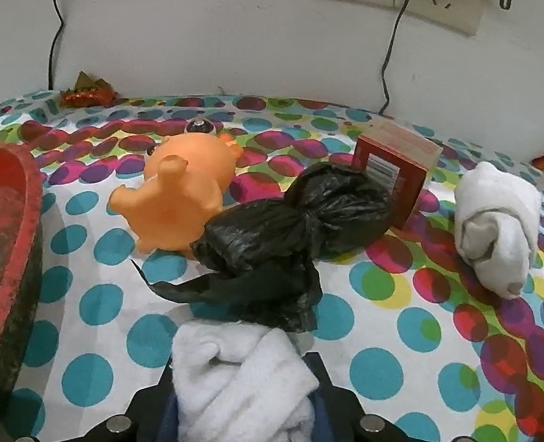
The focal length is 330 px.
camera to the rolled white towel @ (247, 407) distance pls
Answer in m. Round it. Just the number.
0.08

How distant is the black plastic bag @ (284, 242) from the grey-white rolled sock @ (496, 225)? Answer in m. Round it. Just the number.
0.11

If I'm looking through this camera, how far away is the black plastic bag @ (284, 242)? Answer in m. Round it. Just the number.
0.13

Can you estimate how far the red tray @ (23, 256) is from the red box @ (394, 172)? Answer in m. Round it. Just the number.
0.19

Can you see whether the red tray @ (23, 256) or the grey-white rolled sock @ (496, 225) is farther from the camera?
grey-white rolled sock

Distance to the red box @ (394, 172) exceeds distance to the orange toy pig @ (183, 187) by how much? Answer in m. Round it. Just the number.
0.04

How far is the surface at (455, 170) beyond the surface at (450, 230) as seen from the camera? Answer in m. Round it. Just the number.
0.06

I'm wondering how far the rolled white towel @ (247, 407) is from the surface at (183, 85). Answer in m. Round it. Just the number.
0.33

